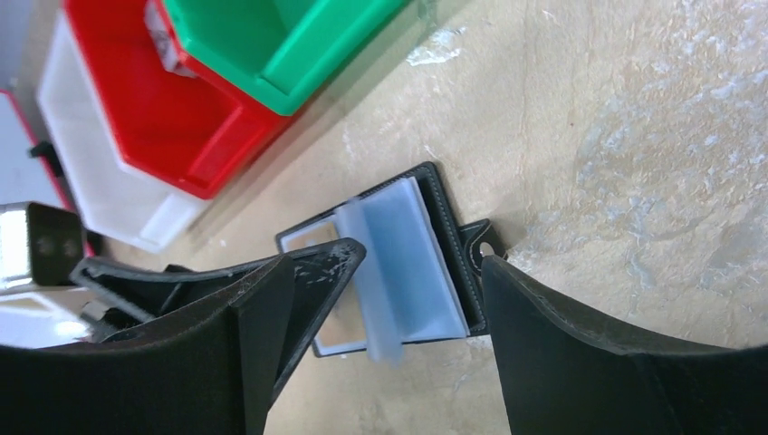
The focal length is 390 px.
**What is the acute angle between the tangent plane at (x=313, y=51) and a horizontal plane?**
45 degrees

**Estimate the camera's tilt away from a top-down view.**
38 degrees

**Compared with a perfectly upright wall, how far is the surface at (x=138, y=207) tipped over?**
0 degrees

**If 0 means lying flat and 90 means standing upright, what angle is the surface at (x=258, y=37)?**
88 degrees

